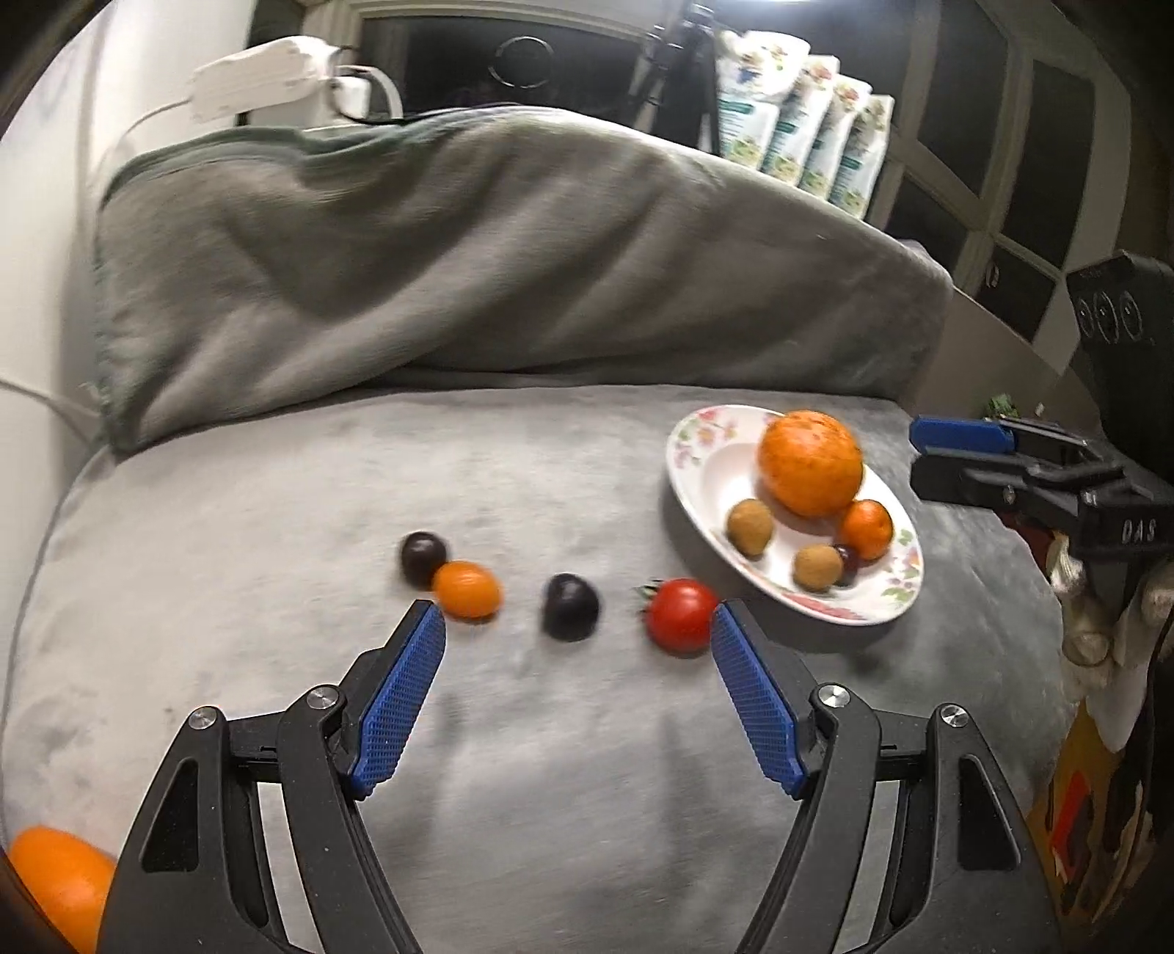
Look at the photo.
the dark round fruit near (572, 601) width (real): 24 mm
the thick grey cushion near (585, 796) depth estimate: 135 mm
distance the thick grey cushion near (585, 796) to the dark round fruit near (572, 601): 80 mm
